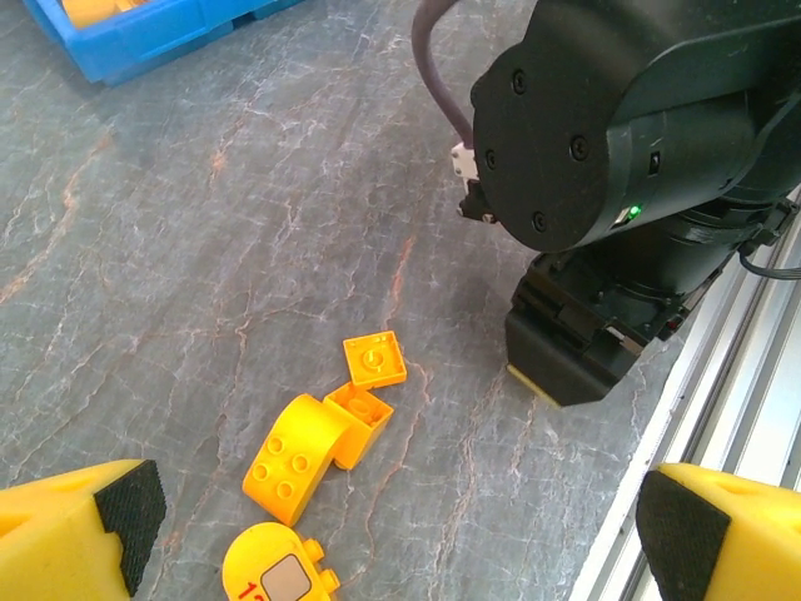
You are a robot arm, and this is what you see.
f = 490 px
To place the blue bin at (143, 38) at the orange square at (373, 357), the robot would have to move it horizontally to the right in the image.
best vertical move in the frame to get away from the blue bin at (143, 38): down
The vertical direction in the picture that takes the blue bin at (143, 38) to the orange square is down.
